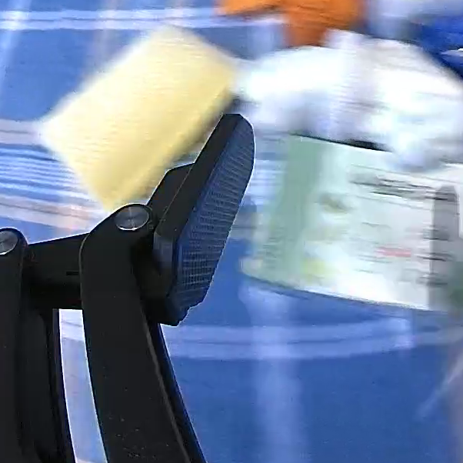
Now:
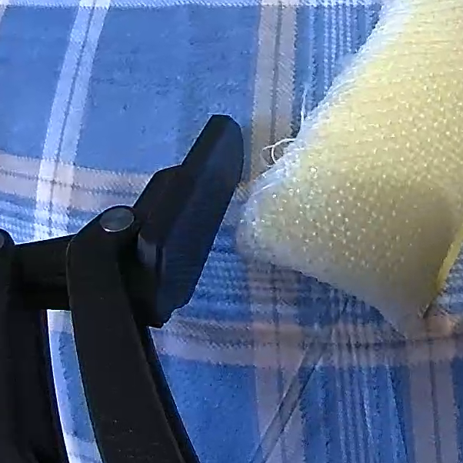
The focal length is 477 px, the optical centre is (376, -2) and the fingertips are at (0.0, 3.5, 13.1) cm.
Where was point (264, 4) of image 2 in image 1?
[101, 28]
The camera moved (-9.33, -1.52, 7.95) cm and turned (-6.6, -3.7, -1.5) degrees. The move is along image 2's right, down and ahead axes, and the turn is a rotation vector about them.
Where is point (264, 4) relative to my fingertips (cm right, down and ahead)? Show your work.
Same point in image 1: (101, 28)
Lens distortion: too large to triangulate
Estimated depth: about 14.8 cm
Right of the camera = (x - centre x) * depth / focal length = (264 - 376) * 14.8 / 477 = -3.5 cm
Down from the camera = (y - centre y) * depth / focal length = (4 - (-2)) * 14.8 / 477 = 0.2 cm
Offset = (right, down, depth) - fingertips = (-3.5, 0.2, 14.8) - (0.0, 3.5, 13.1) = (-3.5, -3.3, 1.7) cm
Would the fingertips close on that exact spot? no
